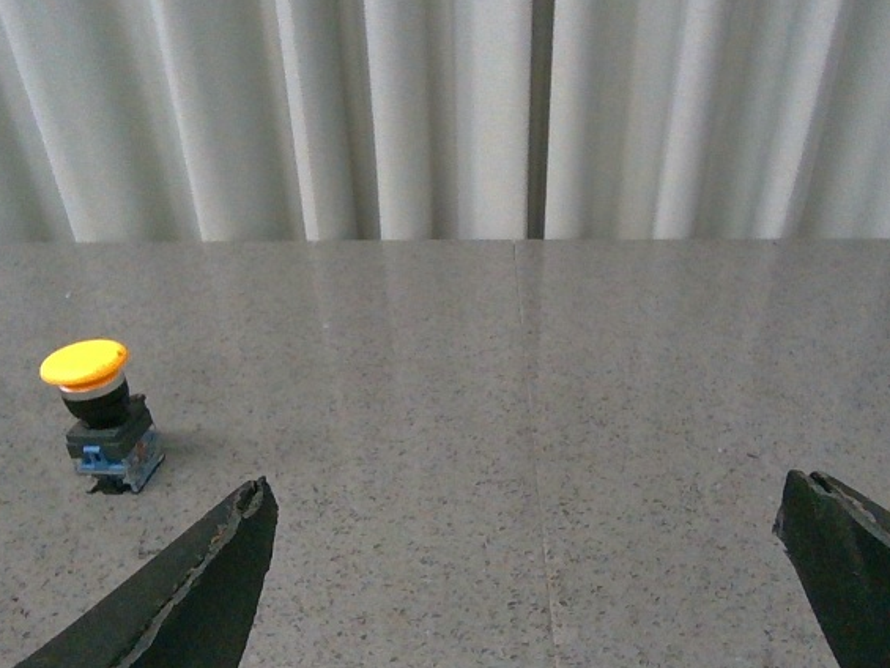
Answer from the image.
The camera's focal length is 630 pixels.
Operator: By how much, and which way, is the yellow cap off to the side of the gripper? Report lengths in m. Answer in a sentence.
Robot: The left/right gap between the gripper fingers and the yellow cap measures 0.190 m left.
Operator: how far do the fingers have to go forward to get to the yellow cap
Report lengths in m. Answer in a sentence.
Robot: The gripper's remaining advance to be level with the yellow cap is 0.180 m.
